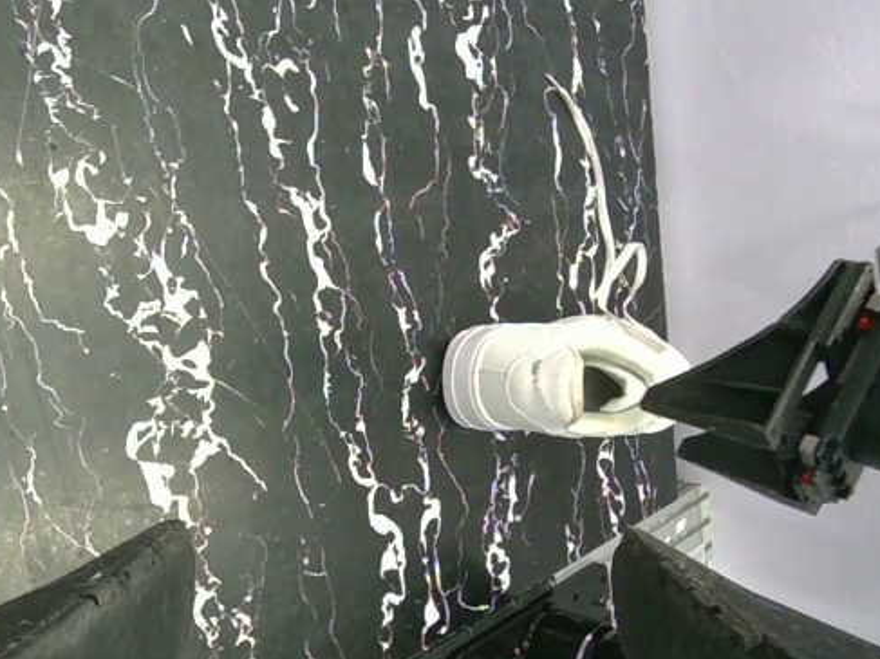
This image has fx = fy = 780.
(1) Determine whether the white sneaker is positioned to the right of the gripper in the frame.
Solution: yes
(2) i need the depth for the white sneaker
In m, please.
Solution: 0.49 m
